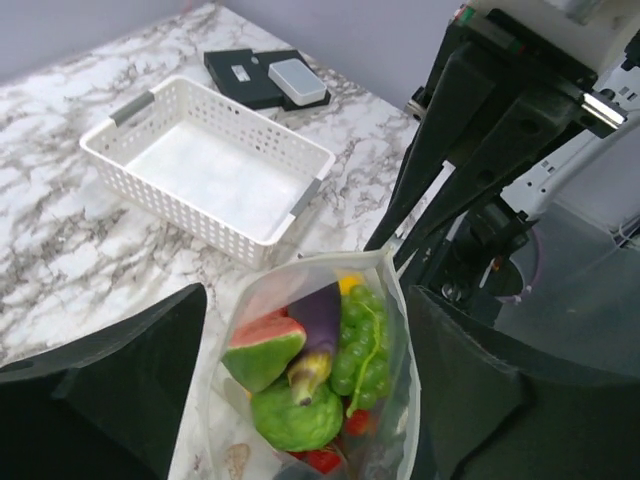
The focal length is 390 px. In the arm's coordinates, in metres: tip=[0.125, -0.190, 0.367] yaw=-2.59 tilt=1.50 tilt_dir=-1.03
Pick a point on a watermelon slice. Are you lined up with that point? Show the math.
Watermelon slice: at (265, 344)
Going straight down, the gripper lands at: (264, 404)
Error right in the picture ≈ -0.006 m
Error up in the picture ≈ 0.024 m
Picture right, in the arm's axes = (cos(yaw), sin(yaw)) = (cos(-2.59), sin(-2.59)) = (-0.852, -0.524)
Picture up, in the arm's axes = (-sin(yaw), cos(yaw)) = (0.524, -0.852)
Move = error right × picture right + error up × picture up = -0.006 × (-0.852, -0.524) + 0.024 × (0.524, -0.852) = (0.018, -0.017) m
Target = tip + move = (0.125, -0.190) + (0.018, -0.017) = (0.143, -0.207) m
Length of the move = √(0.018² + (-0.017)²) = 0.025 m
Lined up (within 0.02 m)? 0.025 ≥ 0.02, so no
